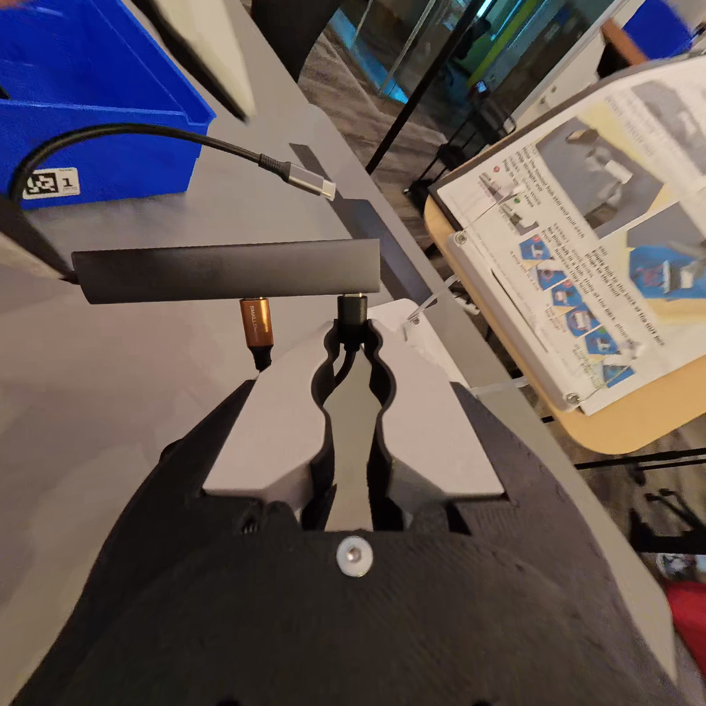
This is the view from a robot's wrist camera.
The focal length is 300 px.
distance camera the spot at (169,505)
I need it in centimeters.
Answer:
The depth is 6.0 centimeters.
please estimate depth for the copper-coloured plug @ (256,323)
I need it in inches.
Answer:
I'd say 5.0 inches.
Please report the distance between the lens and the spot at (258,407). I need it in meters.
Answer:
Roughly 0.084 meters from the viewpoint.
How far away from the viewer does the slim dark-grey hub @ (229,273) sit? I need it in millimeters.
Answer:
117 millimeters, roughly.
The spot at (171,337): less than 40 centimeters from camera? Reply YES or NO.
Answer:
YES
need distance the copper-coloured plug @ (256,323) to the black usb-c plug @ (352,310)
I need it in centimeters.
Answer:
That's roughly 4.1 centimeters.
